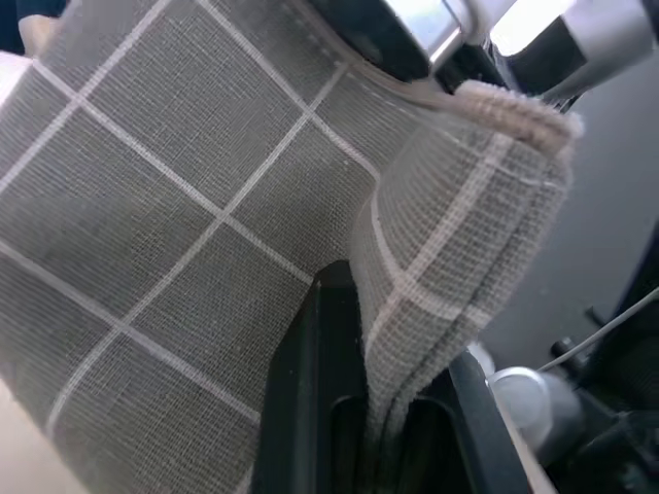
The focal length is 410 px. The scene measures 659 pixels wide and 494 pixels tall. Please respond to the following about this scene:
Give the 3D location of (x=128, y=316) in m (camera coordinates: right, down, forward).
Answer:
(-0.043, 0.015, 0.086)

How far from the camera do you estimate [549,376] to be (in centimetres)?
42.3

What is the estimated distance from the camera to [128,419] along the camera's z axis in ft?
0.265

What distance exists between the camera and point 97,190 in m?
0.085

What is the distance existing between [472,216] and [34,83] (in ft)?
0.301

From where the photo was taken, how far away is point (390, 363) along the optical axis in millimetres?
55

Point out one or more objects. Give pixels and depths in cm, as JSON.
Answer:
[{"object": "grey plaid pouch", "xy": [216, 205], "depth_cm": 9.3}]

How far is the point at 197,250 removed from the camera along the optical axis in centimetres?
9.1

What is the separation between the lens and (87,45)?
85mm

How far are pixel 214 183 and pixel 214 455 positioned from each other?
5.8cm

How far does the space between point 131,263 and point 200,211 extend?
1.9 cm

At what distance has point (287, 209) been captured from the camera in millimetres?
98

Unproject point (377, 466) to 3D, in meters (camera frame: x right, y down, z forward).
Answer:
(0.007, 0.033, 0.061)

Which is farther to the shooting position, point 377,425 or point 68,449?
point 68,449

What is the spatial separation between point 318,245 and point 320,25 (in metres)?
0.055

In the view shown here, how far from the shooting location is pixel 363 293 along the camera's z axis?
0.216ft

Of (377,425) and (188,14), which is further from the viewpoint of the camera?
(188,14)
